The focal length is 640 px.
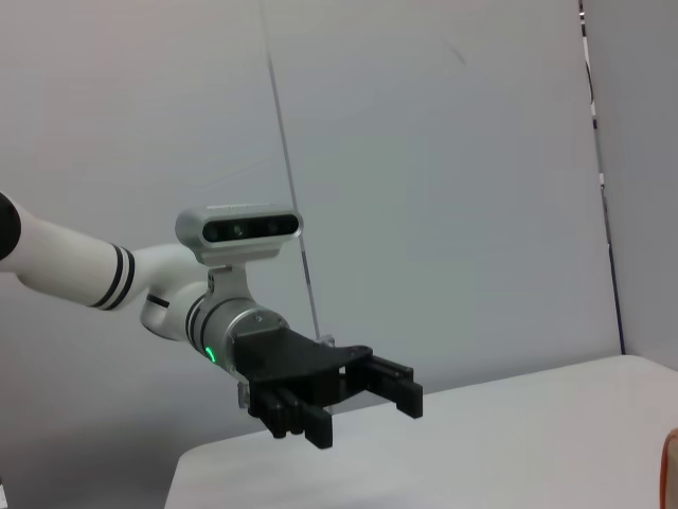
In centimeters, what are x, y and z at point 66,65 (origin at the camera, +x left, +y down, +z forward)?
(31.5, -21.5, 72.8)

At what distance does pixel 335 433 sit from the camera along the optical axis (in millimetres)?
768

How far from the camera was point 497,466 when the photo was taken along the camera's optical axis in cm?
63.2

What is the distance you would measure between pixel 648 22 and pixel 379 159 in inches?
13.01

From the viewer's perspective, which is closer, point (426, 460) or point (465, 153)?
point (426, 460)

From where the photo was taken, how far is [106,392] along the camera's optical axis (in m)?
0.782

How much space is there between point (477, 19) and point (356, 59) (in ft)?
0.515

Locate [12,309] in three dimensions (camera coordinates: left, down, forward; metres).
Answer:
(0.388, 0.062, 0.753)

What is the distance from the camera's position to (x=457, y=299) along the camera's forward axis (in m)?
0.834

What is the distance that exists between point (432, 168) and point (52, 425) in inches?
22.03

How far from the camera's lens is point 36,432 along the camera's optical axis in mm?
776

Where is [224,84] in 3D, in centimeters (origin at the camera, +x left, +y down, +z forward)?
(14.3, -20.1, 75.6)

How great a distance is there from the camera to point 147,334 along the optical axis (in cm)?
78.0

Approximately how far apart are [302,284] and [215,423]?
0.672 feet

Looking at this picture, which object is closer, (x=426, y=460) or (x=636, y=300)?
(x=426, y=460)

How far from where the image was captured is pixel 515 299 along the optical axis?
0.845 meters

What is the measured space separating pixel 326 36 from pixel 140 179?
0.277 meters

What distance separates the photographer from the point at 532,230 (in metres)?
0.836

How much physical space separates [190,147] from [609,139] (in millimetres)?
515

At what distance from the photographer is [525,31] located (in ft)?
2.618
